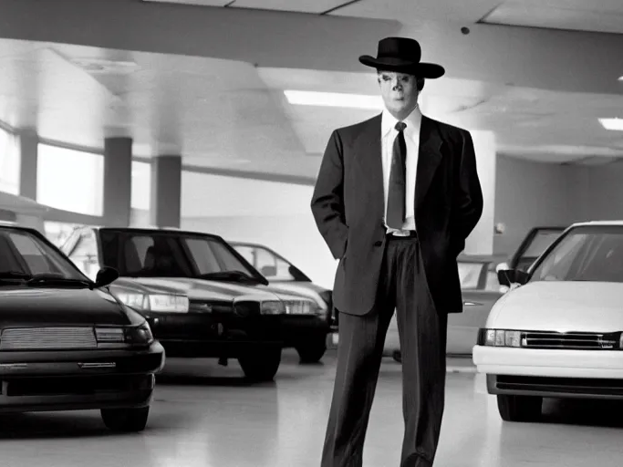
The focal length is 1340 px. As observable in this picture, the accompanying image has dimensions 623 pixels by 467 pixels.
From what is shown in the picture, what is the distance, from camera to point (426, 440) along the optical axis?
17.5 feet

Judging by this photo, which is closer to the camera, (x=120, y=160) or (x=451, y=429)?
(x=451, y=429)

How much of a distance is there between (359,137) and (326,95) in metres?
12.8

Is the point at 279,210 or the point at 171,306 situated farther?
the point at 279,210

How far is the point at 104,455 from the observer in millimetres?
6889

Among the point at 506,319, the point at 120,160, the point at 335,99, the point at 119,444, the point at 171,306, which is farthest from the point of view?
the point at 120,160

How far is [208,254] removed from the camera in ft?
43.6

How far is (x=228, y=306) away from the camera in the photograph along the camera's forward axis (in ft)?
37.5

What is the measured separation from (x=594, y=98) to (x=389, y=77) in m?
12.6

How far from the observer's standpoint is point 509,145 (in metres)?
20.1

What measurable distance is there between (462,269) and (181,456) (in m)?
8.47

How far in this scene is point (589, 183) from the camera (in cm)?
2057

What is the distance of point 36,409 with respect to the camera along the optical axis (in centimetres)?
720

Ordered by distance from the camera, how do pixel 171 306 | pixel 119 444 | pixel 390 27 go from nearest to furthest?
pixel 119 444
pixel 171 306
pixel 390 27

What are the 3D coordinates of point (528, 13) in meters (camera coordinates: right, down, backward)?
(2.47, -2.51, -15.29)

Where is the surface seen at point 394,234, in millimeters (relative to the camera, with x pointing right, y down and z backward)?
(331, 5, -5368)

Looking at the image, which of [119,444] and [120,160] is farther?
[120,160]

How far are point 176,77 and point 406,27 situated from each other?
11.2ft

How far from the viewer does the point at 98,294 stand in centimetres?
805

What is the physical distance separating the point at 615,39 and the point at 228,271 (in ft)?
20.7

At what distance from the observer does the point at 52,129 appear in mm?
21446

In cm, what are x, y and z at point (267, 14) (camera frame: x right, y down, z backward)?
(-50, -251, -1537)

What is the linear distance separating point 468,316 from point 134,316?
721 centimetres
